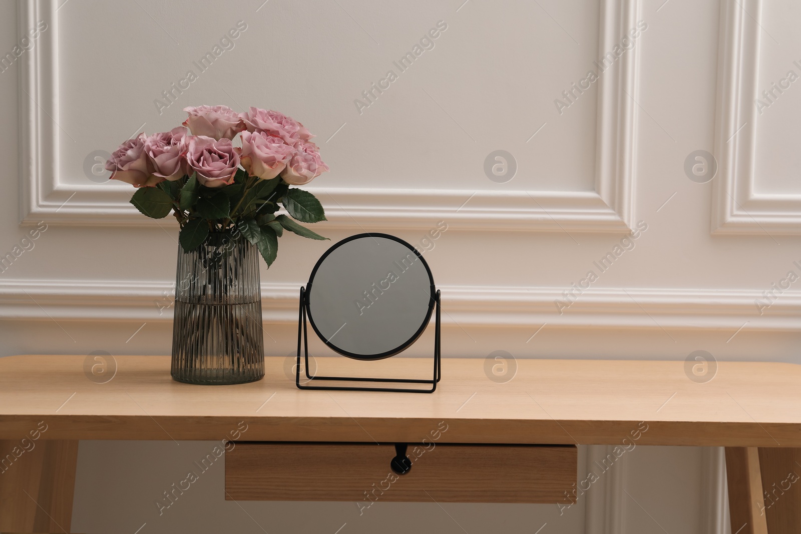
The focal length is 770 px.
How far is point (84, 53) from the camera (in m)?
1.205
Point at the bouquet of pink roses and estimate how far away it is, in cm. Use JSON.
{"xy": [226, 176], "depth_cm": 91.7}
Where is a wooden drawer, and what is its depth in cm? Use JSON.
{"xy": [388, 485], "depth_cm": 86.6}
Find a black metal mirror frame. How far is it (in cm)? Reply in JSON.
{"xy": [364, 357], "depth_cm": 99.9}
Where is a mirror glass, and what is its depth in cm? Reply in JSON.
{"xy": [371, 296], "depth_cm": 99.6}
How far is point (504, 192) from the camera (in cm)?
120.4
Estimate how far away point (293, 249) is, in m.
1.214
